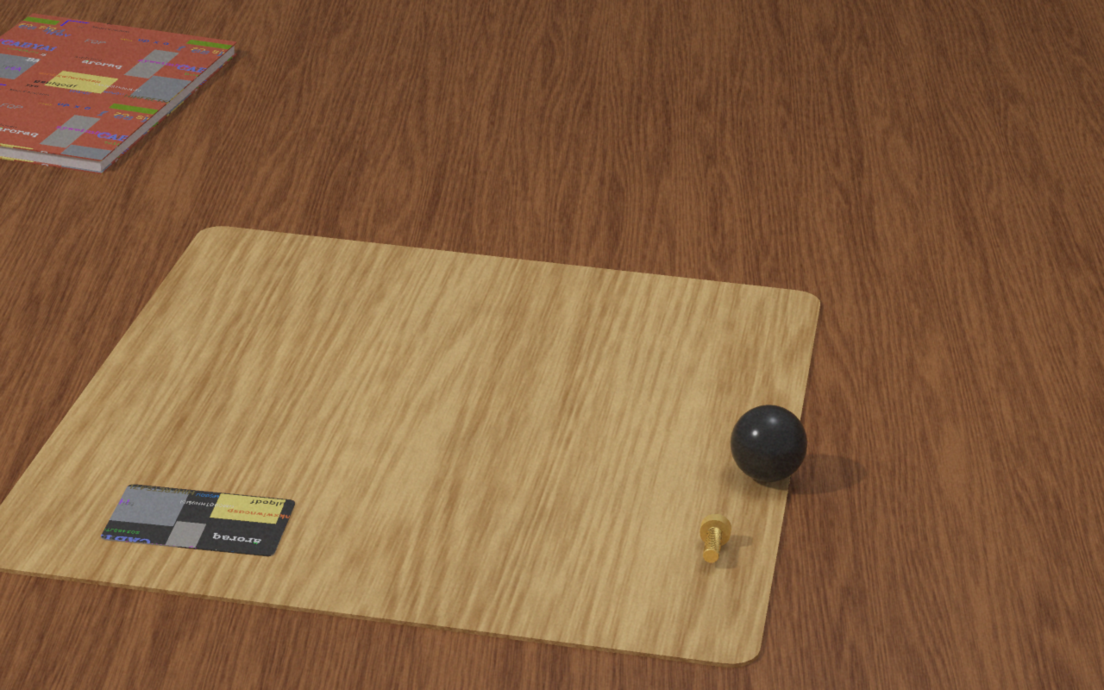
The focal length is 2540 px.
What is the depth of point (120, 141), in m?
1.661
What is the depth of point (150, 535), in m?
1.240
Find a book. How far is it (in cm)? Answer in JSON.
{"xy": [94, 87], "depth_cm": 174.5}
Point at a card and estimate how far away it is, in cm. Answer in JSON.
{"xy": [199, 520], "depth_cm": 125.4}
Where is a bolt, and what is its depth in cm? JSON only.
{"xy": [714, 536], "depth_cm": 124.2}
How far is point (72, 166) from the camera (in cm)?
164.3
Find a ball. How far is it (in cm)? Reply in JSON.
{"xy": [768, 443], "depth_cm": 129.1}
